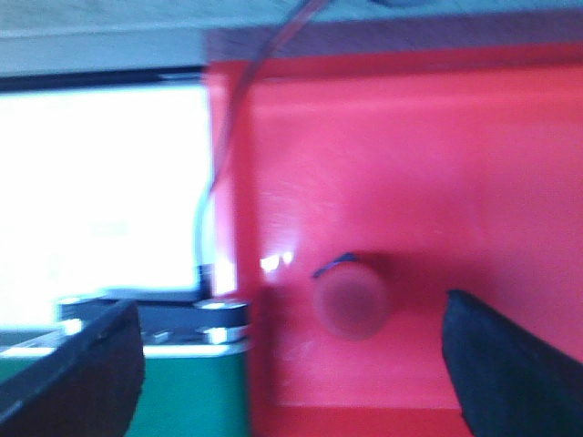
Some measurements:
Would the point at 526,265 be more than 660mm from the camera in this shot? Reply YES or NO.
NO
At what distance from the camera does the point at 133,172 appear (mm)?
303
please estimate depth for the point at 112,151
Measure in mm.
305
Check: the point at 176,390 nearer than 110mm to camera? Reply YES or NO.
NO
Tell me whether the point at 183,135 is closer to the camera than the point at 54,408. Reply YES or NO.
NO
